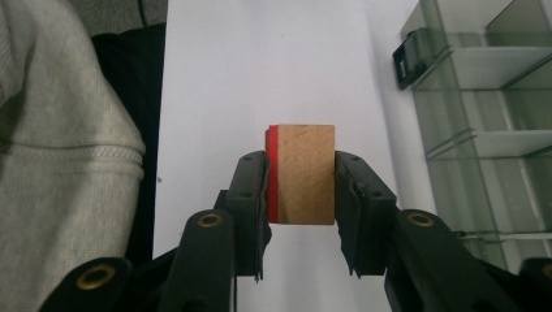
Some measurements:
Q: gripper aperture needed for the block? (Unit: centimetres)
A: approx. 2.0 centimeters
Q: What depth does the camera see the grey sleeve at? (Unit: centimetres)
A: approx. 17.6 centimeters
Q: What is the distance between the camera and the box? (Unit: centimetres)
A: approx. 19.0 centimeters
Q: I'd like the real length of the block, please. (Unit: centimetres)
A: approx. 3.1 centimeters
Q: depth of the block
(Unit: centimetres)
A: approx. 8.5 centimeters
